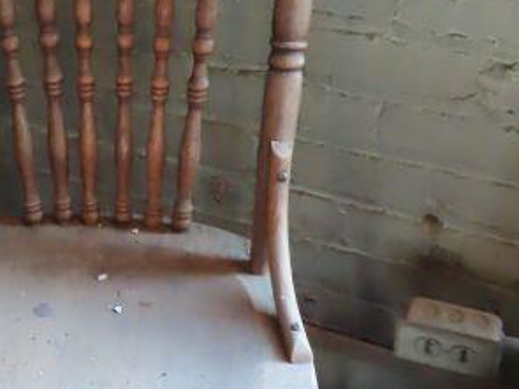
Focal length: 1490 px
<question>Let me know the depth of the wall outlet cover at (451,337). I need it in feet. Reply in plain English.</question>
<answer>The wall outlet cover at (451,337) sits 4.7 feet from the camera.</answer>
